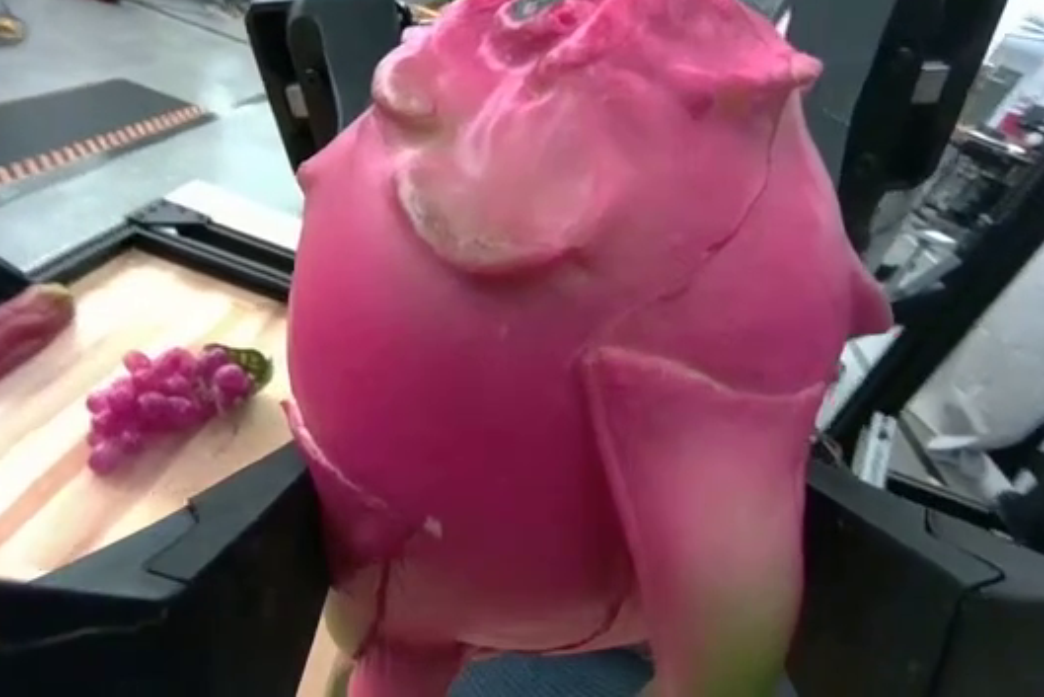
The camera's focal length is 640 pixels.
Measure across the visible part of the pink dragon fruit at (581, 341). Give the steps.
Real size ≈ 6.9 cm
Edges: (291, 341), (843, 341)
Apparent size = 843 - 291 = 552 px
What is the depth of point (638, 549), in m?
0.07
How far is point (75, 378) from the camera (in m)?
0.48
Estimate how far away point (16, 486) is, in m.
0.39
